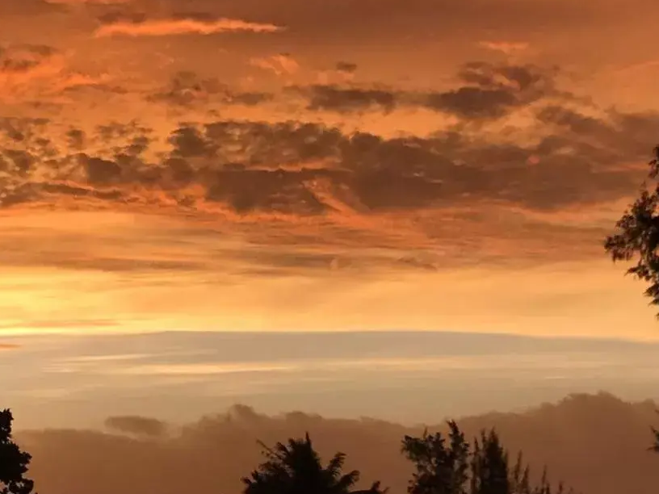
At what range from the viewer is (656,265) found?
41.3 metres

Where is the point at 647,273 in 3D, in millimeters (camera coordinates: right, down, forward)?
(9935, 815, 41576)

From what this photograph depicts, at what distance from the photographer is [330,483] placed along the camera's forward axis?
220ft

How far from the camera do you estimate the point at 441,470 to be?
2758 inches

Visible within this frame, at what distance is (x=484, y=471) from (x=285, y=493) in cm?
1130

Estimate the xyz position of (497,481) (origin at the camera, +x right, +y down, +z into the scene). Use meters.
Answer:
(8.98, 12.52, 71.11)

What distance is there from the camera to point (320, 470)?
67.0 meters

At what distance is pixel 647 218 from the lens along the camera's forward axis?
41.5 m

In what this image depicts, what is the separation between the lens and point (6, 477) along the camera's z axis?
31478 mm

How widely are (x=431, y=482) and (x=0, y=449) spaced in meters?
41.0

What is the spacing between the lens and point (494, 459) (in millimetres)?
71505

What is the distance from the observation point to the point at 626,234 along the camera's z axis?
41.7m

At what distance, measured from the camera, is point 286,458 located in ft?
222

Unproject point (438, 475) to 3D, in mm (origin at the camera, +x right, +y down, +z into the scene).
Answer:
(5740, 11980, 69867)
